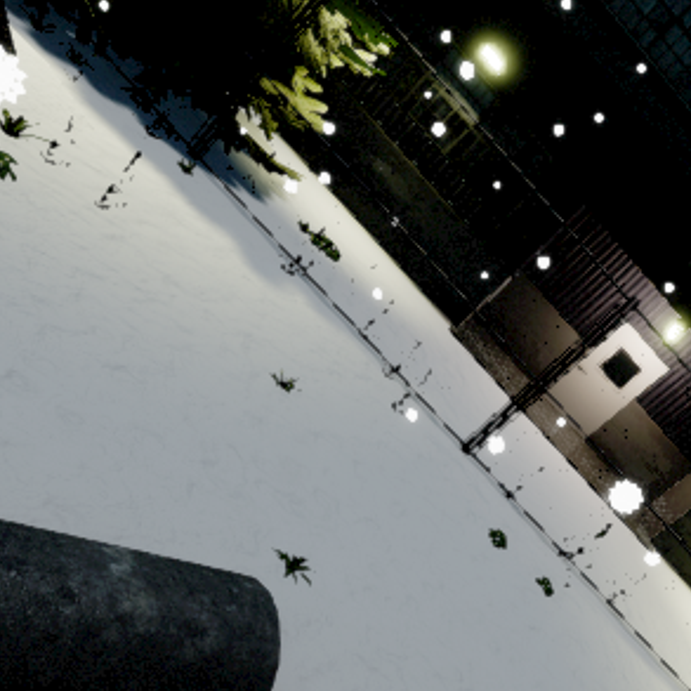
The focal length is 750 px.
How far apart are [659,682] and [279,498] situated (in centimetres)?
662

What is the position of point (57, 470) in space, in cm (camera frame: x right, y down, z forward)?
(-172, 81, 497)

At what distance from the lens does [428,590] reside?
272 inches

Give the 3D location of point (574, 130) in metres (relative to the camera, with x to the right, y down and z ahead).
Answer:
(4.25, -3.85, 14.16)

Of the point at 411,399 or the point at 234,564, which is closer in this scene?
the point at 234,564

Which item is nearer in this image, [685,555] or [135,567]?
[135,567]

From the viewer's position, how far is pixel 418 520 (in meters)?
7.89

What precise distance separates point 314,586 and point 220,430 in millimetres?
1586

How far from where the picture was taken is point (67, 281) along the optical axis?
6707 mm

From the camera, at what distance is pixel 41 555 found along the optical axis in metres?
3.72

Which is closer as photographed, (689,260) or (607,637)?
(607,637)

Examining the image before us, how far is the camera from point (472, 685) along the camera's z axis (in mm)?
6209

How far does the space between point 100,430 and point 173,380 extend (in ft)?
3.91

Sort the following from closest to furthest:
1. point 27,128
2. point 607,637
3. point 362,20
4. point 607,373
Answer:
point 27,128 < point 607,637 < point 362,20 < point 607,373

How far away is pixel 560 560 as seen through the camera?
10.1 meters

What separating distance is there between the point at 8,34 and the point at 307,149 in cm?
752

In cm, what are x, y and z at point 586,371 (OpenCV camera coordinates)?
(546, 59, 1658)

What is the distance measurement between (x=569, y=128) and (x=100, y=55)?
7.69 metres

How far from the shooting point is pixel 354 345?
10453mm

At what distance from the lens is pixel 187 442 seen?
242 inches

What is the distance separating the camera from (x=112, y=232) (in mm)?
7918

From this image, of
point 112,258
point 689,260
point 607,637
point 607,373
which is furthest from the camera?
point 607,373

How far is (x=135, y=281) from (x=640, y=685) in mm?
7611
